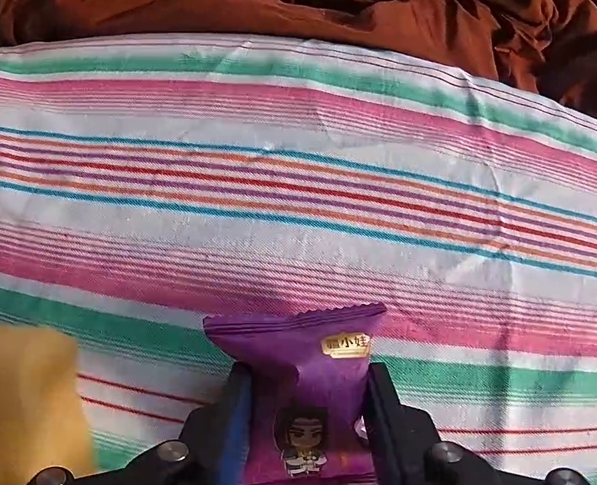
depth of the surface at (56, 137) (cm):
16.8
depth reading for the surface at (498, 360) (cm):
13.7
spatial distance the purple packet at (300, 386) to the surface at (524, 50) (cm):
36.4
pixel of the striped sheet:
(383, 213)
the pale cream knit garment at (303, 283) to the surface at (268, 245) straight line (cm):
not found
